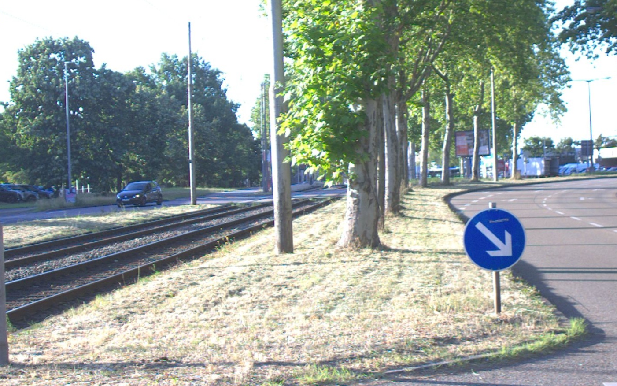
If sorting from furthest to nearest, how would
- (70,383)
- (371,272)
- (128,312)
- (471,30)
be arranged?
(471,30), (371,272), (128,312), (70,383)

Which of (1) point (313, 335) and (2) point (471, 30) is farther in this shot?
(2) point (471, 30)

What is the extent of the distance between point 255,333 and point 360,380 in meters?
3.22

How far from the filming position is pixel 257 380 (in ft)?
35.5

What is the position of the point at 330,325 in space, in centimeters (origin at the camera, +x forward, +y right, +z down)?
(1451, 22, 127)

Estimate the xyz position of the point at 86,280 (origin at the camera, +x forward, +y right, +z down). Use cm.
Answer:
(2554, -378, 148)

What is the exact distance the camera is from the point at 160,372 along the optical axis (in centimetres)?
1144

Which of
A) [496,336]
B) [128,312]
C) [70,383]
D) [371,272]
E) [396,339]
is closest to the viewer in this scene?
[70,383]

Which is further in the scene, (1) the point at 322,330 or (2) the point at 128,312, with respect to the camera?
(2) the point at 128,312

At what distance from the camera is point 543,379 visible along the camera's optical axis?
36.9 feet

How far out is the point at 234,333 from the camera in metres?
14.0

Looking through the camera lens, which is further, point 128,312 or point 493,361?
point 128,312

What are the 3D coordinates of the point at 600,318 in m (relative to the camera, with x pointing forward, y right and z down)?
(16.15, 3.11, 1.33)

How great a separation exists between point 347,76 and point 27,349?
11995 millimetres

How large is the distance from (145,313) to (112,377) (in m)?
5.66

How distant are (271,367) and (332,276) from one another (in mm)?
9511

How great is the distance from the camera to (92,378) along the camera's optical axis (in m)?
11.1

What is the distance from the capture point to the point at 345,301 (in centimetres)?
1722

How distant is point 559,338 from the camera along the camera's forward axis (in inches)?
517

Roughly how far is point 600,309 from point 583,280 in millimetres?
5038

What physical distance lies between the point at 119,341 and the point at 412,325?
2701 mm

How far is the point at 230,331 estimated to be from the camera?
1418 cm

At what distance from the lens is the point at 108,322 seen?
15805mm
